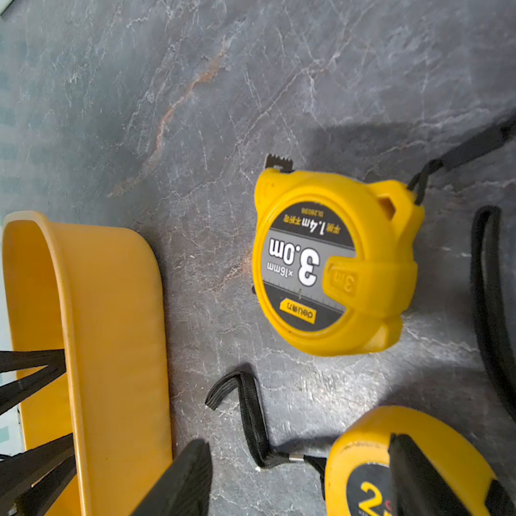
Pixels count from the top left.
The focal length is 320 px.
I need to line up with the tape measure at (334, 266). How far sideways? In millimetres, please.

right by 11 mm

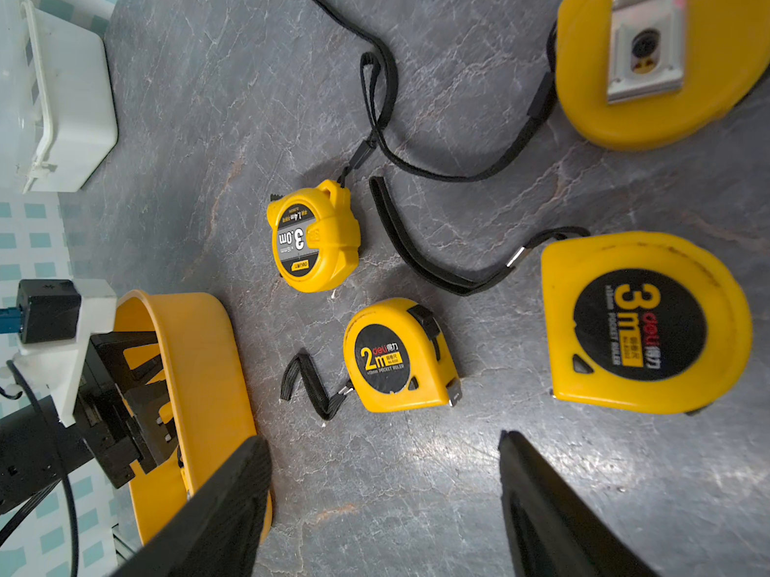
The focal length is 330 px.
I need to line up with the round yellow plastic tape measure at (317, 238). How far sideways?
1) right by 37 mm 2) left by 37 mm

2) left by 37 mm

